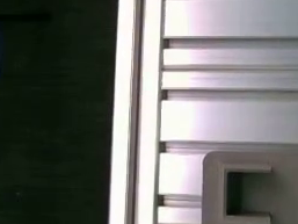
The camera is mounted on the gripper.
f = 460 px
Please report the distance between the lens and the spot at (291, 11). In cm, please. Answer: 33.3cm
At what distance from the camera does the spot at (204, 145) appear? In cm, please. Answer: 34.0cm
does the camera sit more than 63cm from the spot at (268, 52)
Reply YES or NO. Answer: NO
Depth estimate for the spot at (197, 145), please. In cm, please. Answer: 34.2cm
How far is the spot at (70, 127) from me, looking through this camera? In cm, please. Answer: 123.6cm
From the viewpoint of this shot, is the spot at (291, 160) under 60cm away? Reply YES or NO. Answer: YES
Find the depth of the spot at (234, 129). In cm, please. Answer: 33.6cm
